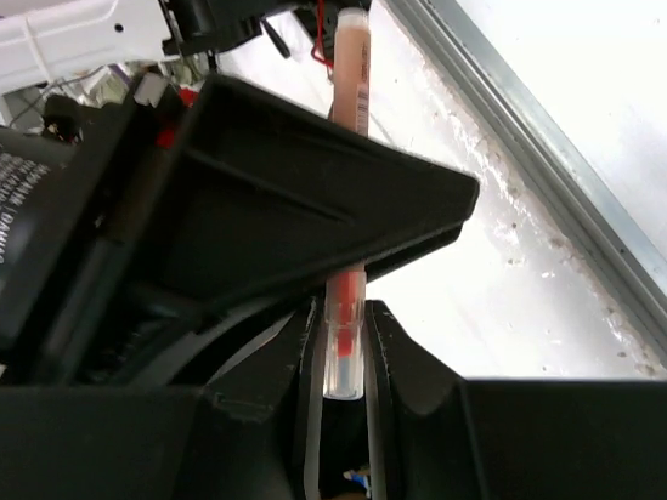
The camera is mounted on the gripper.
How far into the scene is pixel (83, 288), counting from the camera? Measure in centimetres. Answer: About 10.9cm
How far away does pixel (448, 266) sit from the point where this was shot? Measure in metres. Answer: About 0.461m
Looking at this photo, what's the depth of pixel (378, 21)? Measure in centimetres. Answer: About 38.1cm
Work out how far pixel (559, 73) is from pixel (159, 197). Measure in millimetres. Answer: About 232mm
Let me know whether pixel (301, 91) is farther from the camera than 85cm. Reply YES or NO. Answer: NO
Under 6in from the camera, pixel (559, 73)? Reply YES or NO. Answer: NO
